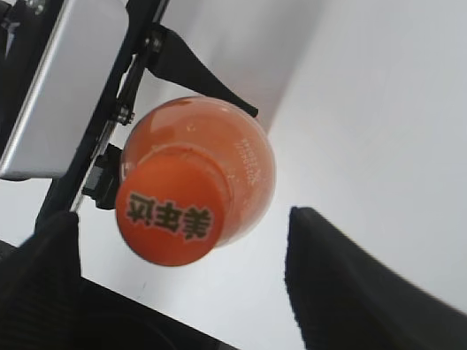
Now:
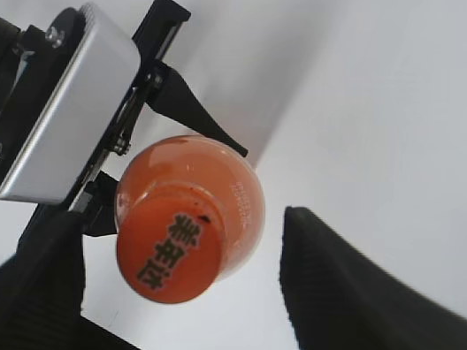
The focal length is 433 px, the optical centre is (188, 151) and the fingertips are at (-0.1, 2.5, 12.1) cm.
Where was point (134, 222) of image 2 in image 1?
[134, 188]
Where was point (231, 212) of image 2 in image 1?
[236, 170]
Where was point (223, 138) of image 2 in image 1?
[231, 100]
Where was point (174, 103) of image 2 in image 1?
[176, 67]
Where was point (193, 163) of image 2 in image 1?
[194, 124]
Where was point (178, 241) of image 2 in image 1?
[179, 205]
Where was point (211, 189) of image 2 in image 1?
[213, 148]
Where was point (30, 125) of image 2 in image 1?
[21, 97]
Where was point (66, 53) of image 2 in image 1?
[50, 18]
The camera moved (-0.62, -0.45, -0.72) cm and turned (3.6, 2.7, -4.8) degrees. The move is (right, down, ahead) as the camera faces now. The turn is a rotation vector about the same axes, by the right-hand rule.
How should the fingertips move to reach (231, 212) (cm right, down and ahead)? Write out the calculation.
In image 1: (236, 170)
Lens distortion: small
Corrected for the turn = (236, 170) rotated by (-3.6, -2.7, 4.8) degrees = (213, 200)
Parallax in x = 213 - 231 = -18 px
Pixels from centre = 213 - 188 = 25 px
Depth = (focal length · move right - pixels from centre · move ahead) / parallax = (433 · (-0.62) - 25 · (-0.72)) / (-18) = (-268.46 - (-18)) / (-18) = -250.46 / (-18) = 13.9 cm
Right of the camera = (x - centre x) · depth / focal length = (231 - 188) · 13.9 / 433 = 1.4 cm
Down from the camera = (y - centre y) · depth / focal length = (212 - 151) · 13.9 / 433 = 2.0 cm
From the fingertips = (right, down, depth) - fingertips = (1.4, 2.0, 13.9) - (-0.1, 2.5, 12.1) = (1.5, -0.5, 1.8) cm
Would the fingertips close on that exact spot? no
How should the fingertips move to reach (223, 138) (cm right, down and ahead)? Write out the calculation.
In image 1: (231, 100)
Lens distortion: small
Corrected for the turn = (231, 100) rotated by (-3.6, -2.7, 4.8) degrees = (213, 130)
Parallax in x = 213 - 223 = -10 px
Pixels from centre = 213 - 188 = 25 px
Depth = (focal length · move right - pixels from centre · move ahead) / parallax = (433 · (-0.62) - 25 · (-0.72)) / (-10) = (-268.46 - (-18)) / (-10) = -250.46 / (-10) = 25.0 cm
Right of the camera = (x - centre x) · depth / focal length = (223 - 188) · 25.0 / 433 = 2.0 cm
Down from the camera = (y - centre y) · depth / focal length = (138 - 151) · 25.0 / 433 = -0.8 cm
From the fingertips = (right, down, depth) - fingertips = (2.0, -0.8, 25.0) - (-0.1, 2.5, 12.1) = (2.1, -3.3, 12.9) cm
Would the fingertips close on that exact spot? no
